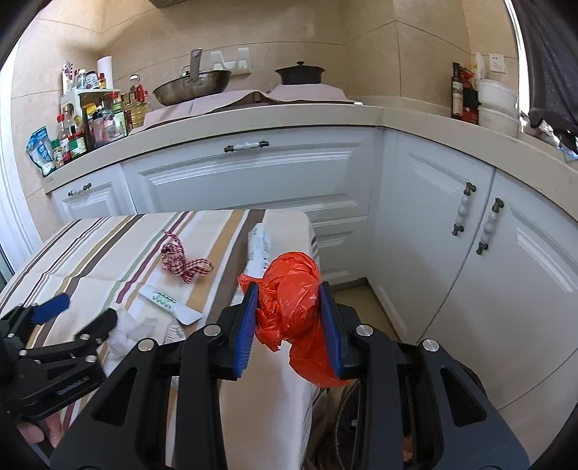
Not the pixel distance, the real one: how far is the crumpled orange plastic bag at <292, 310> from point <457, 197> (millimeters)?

457

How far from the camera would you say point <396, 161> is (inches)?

22.8

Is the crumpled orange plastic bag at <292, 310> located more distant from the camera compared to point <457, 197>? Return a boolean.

False

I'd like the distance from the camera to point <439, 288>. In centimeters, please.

46.6

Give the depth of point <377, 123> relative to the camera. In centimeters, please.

56.4

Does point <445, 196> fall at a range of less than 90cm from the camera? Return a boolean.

True

